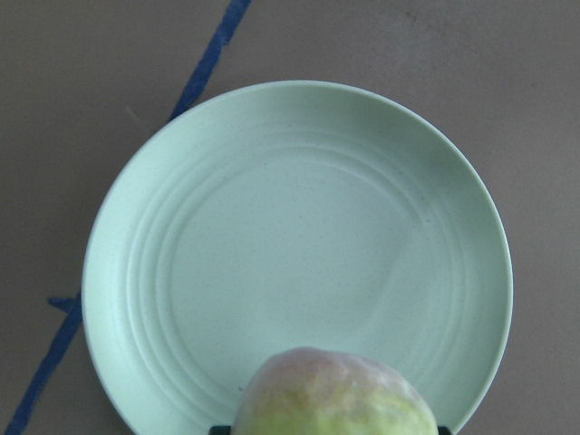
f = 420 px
[request] Find the distance between the point at x=356, y=343 and the camera. Answer in millimeters.
[reply] 252 millimeters.
[request] Please report the distance between the lens and the point at x=457, y=378. Answer in millimeters.
[reply] 246 millimeters.
[request] the point at x=169, y=347 further than 400 millimeters from cam
[reply] No.
[request] Compute the depth of the point at x=301, y=246 in camera coordinates. Answer in millimeters.
[reply] 252 millimeters.
[request] Give me the depth of the point at x=112, y=100. Answer in millimeters.
[reply] 257 millimeters.
[request] How far is the point at x=143, y=206 from me, looking through this camera? Answer in millimeters.
[reply] 238 millimeters.
[request] Camera distance of the point at x=166, y=182? Answer in millimeters.
[reply] 240 millimeters.
